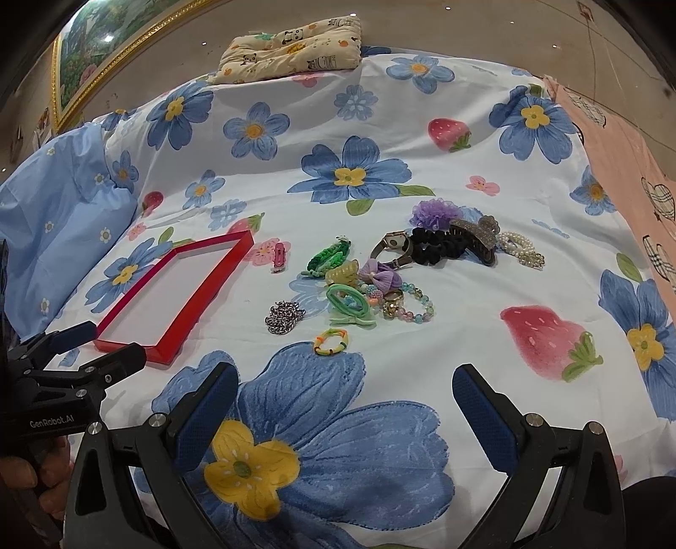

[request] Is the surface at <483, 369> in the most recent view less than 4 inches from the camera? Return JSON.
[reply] {"value": false}
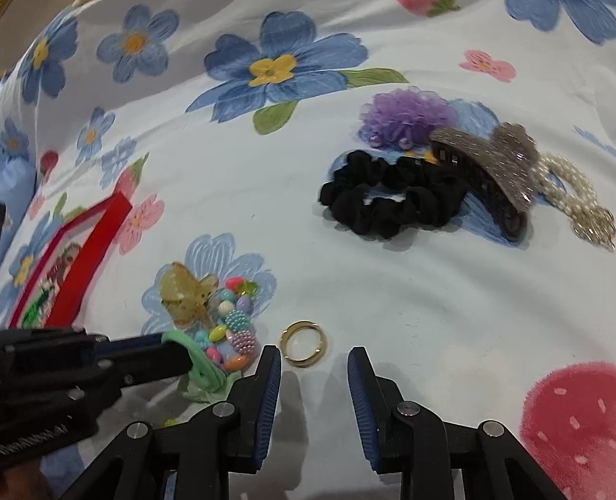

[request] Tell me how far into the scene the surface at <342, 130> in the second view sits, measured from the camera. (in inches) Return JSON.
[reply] {"value_in": 10.0}
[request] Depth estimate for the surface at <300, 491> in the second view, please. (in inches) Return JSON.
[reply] {"value_in": 3.6}
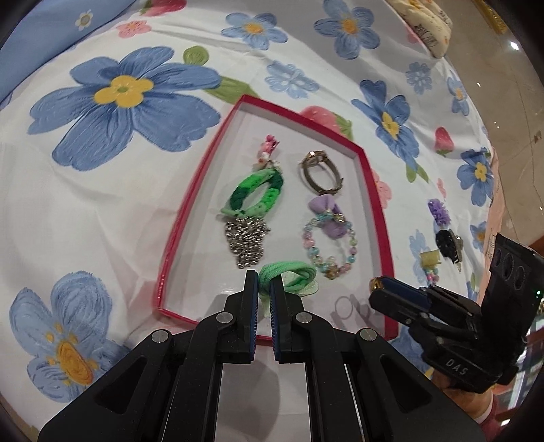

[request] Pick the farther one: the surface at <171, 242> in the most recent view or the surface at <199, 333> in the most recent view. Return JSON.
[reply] {"value": "surface at <171, 242> in the most recent view"}
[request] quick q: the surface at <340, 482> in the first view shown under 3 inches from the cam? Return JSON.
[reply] {"value": false}
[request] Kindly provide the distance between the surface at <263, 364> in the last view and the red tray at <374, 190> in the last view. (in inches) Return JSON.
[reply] {"value_in": 9.9}
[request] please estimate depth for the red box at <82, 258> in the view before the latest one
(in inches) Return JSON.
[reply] {"value_in": 9.5}
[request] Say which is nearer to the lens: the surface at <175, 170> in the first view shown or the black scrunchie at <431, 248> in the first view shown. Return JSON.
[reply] {"value": "black scrunchie at <431, 248> in the first view shown"}
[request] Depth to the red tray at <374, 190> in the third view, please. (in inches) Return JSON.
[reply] {"value_in": 10.2}
